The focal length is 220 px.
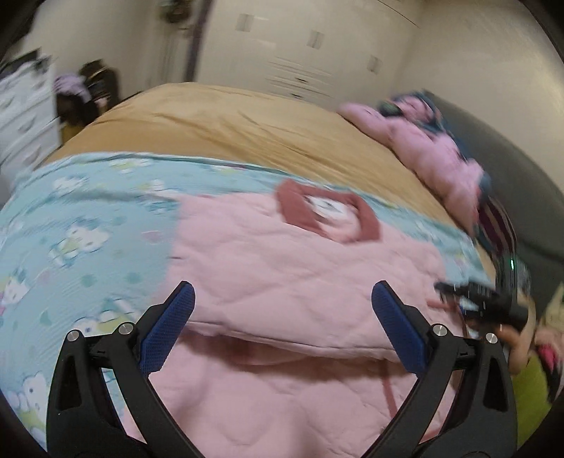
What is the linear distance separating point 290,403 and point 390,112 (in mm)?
1625

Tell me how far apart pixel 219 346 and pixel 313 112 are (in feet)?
4.628

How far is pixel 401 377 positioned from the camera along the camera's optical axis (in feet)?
0.674

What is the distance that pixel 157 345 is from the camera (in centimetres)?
6.7

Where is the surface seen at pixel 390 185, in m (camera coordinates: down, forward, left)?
(-0.149, 0.732, -0.409)

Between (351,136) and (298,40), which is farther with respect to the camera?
(298,40)

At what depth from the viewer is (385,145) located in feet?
4.027

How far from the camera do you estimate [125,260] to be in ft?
0.813

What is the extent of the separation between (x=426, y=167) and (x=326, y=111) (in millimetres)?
948

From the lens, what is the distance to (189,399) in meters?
0.138

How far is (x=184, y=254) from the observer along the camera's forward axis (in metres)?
0.229

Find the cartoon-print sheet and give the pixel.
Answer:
(81, 226)

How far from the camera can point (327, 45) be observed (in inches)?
70.03

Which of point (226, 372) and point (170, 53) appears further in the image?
point (170, 53)

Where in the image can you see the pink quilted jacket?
[300,275]

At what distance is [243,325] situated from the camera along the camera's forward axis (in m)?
0.184

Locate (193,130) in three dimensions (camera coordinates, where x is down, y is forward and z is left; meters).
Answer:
(-0.298, 0.602, 0.280)

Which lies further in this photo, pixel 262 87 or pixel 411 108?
pixel 262 87

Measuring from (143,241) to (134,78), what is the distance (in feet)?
10.329
